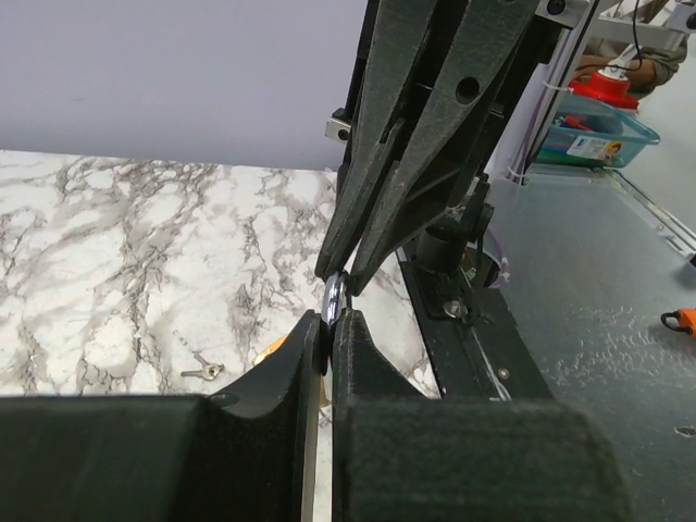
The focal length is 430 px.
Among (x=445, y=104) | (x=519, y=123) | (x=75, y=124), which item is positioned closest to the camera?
(x=445, y=104)

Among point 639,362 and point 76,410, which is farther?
point 639,362

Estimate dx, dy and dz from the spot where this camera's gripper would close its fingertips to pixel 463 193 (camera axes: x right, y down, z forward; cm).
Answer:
(5.9, -5.3, 5.0)

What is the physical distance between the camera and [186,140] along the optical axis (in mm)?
738

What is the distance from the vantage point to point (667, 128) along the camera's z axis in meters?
1.375

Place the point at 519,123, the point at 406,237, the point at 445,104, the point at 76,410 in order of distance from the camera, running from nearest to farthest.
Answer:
the point at 76,410 → the point at 445,104 → the point at 406,237 → the point at 519,123

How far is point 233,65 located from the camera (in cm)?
67.0

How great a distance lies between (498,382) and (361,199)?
377 millimetres

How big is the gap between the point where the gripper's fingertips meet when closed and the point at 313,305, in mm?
365

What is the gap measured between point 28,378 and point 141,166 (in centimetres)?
40.2

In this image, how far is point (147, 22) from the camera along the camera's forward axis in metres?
0.618

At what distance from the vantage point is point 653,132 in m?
0.978

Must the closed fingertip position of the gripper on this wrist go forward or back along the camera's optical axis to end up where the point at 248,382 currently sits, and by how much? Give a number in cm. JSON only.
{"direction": "back", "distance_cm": 6.5}

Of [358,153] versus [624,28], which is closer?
[358,153]

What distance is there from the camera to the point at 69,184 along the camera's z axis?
24.40 inches

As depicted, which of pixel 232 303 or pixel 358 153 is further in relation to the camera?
pixel 232 303

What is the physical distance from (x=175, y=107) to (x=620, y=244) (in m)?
0.782

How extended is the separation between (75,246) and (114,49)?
32.2 cm

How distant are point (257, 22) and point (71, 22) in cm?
26.3

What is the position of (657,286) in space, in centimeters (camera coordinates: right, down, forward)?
(46.4, 3.0, 64.1)

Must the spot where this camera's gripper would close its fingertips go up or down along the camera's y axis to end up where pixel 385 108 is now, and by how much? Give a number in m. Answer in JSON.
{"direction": "up", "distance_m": 0.075}

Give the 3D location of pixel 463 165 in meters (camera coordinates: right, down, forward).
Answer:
(0.049, -0.044, 0.187)

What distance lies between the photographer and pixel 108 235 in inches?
21.58

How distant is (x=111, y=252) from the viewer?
0.526m

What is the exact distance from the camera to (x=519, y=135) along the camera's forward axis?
0.796 meters

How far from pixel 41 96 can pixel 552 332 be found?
2.724 feet

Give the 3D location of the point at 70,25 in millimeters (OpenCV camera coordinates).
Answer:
(-407, -348, 609)
